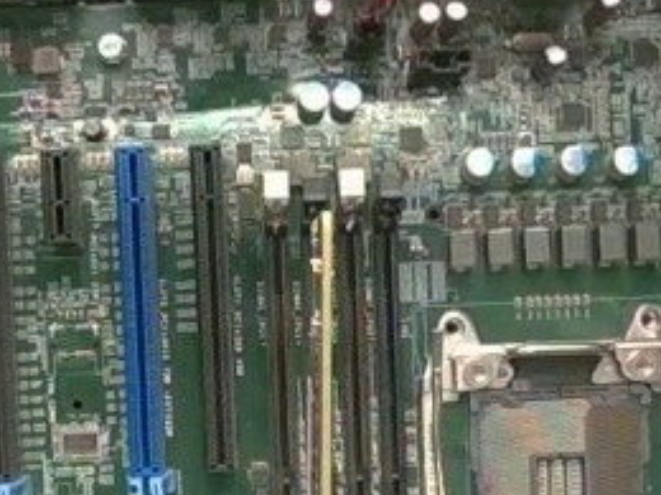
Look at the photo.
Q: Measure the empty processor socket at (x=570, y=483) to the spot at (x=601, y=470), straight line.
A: 0.9 centimetres.
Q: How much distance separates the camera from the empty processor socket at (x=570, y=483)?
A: 28.2 centimetres.
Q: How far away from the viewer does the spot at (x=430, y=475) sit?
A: 27.9 centimetres.
